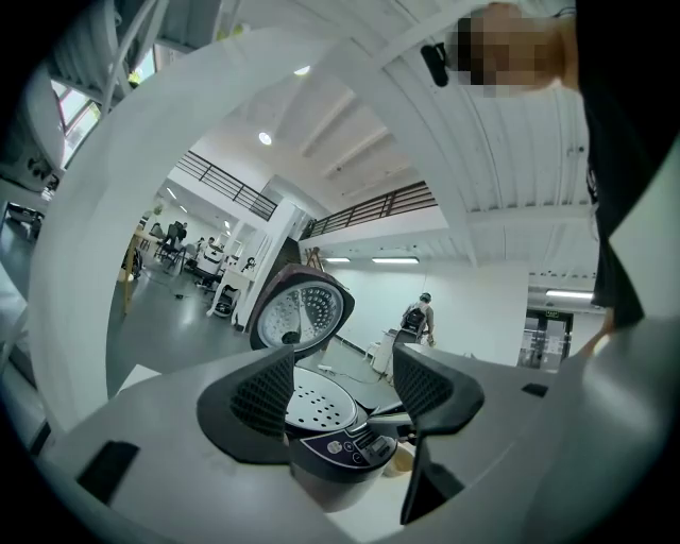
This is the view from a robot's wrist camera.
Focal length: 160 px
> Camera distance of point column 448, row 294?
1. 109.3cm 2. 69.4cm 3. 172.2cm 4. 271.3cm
4
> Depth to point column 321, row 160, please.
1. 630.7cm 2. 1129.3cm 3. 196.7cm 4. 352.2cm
1
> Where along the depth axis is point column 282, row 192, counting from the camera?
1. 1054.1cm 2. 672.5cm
2
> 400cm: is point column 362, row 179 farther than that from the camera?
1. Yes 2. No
1
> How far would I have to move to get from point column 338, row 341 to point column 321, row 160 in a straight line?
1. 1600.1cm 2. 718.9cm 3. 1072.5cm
2
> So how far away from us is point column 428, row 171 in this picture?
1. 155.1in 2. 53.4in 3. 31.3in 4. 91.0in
2
